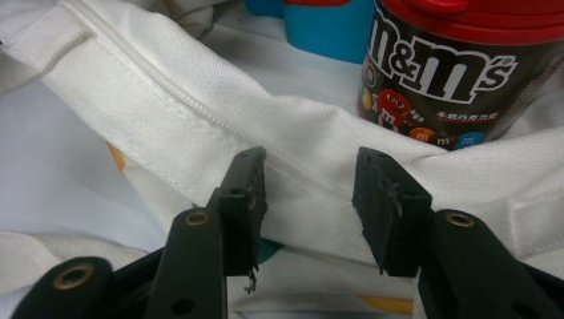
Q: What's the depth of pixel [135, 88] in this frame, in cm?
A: The camera is 10.4 centimetres from pixel [135, 88].
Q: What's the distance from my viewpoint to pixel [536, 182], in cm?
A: Pixel [536, 182] sits about 9.9 centimetres away.
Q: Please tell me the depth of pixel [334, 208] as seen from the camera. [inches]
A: It's about 4.0 inches away.
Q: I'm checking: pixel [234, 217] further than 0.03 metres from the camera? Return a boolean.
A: true
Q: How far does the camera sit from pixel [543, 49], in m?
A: 0.076 metres.
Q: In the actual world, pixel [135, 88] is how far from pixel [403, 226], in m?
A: My estimate is 0.099 metres.
